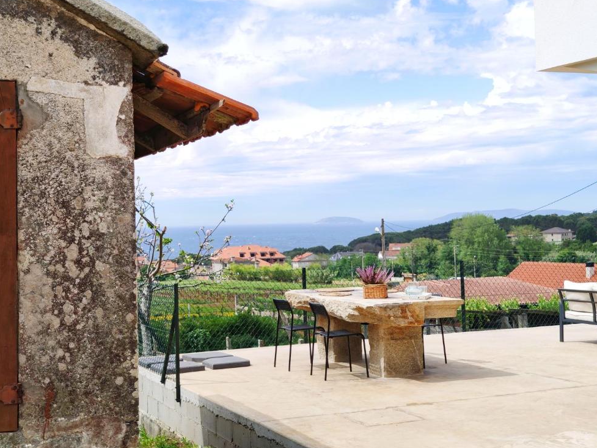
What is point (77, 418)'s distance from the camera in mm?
3924

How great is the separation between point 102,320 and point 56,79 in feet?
4.64

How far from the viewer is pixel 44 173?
12.8 ft

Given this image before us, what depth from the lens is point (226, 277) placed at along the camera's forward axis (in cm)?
1197

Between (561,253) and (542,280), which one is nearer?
(542,280)

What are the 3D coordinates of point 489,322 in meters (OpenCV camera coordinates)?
(5.91, 3.04, 21.04)

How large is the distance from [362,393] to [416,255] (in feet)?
165

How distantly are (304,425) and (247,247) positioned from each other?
2905 inches

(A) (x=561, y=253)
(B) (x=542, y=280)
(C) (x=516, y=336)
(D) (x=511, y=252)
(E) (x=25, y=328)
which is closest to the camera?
(E) (x=25, y=328)

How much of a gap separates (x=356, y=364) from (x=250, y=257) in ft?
187

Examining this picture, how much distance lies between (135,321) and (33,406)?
73 cm

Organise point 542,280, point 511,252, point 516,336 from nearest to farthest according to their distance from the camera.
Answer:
1. point 516,336
2. point 542,280
3. point 511,252

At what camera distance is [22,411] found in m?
3.83

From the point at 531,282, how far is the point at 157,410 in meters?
23.2

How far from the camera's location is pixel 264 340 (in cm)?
1485

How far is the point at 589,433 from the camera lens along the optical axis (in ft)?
16.1

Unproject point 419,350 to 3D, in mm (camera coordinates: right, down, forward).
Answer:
(1288, 1346, 7245)

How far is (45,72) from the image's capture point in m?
3.90

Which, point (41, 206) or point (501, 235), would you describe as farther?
point (501, 235)

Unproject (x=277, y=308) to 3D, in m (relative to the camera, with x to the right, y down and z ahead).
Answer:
(-0.24, 0.98, 7.87)

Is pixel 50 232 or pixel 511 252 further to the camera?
pixel 511 252

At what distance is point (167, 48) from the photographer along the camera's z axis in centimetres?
410

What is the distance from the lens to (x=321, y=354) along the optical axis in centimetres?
824
